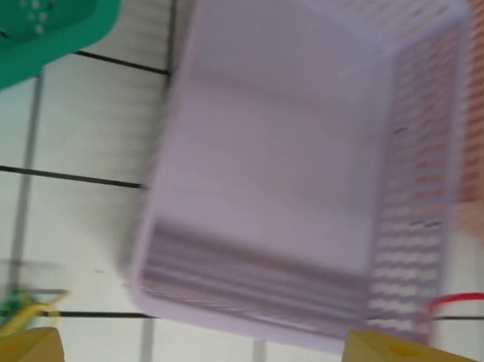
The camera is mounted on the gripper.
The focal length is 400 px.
Q: Which horizontal direction does the green basket near (29, 10) take toward the lilac basket near (304, 182) in this image, right or left?
A: right
Q: do the fingertips overshoot the lilac basket near (304, 182) when the gripper goes 20 inches forward? Write 1 for yes and 0 for no.
A: 1
Q: quick one: in the image, would the green basket near (29, 10) go down or up to get to the lilac basket near (304, 182)?
A: down
